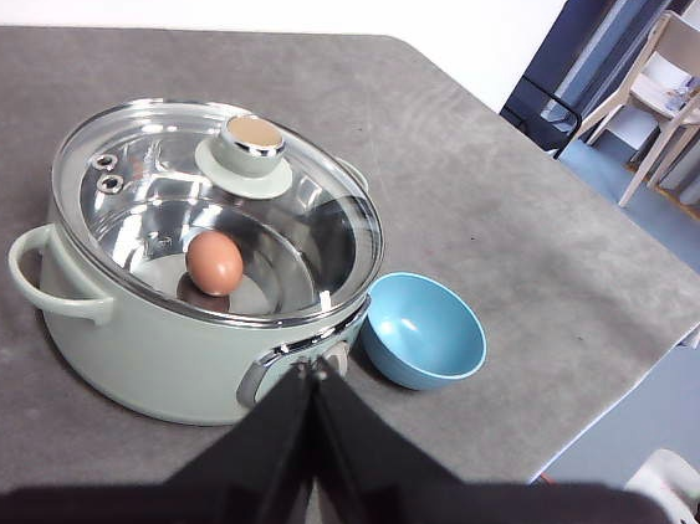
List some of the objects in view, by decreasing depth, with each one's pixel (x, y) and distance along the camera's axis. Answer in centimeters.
- blue bowl: [417, 332]; 55.0 cm
- glass pot lid: [133, 184]; 44.0 cm
- brown egg: [214, 262]; 43.2 cm

